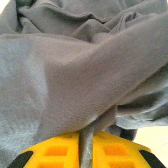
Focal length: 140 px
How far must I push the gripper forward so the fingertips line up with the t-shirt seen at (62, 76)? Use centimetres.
1.7 centimetres.
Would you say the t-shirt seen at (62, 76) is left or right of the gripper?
Left.
